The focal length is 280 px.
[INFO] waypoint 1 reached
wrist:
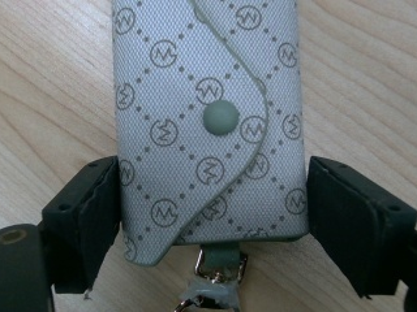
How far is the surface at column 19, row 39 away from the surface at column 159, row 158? 0.081 metres.
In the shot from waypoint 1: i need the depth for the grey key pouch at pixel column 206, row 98 0.076 metres.
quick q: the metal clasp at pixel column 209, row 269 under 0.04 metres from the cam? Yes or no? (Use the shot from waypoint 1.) No.
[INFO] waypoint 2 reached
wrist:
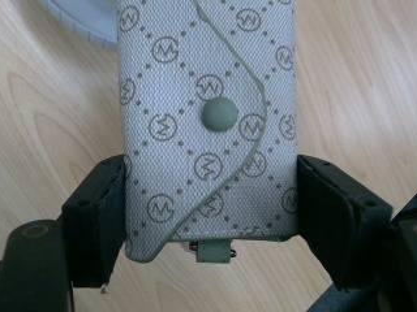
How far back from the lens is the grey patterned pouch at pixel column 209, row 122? 0.081 metres.
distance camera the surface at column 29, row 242 0.058 metres.
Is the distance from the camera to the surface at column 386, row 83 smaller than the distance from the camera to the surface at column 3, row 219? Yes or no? No.
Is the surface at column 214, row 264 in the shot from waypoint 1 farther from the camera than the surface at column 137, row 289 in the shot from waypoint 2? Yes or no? No.
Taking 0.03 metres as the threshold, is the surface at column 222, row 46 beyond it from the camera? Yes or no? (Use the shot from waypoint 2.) Yes.
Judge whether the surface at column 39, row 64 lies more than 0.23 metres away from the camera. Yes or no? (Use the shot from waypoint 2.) No.
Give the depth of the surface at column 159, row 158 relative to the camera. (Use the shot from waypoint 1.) 0.077 metres.
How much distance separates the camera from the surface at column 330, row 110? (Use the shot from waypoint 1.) 0.116 metres.
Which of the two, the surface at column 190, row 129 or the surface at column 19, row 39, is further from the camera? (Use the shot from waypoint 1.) The surface at column 19, row 39.
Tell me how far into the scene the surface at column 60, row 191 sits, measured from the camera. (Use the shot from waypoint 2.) 0.180 metres.
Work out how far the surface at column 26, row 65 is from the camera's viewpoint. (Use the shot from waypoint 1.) 0.105 metres.
